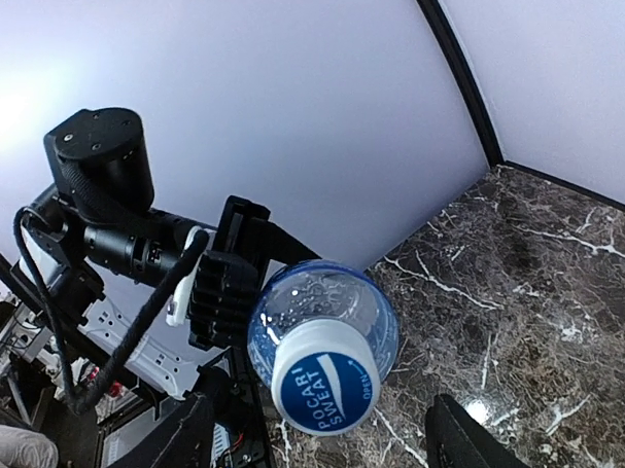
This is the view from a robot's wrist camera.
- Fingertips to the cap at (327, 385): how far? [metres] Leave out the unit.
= 0.012
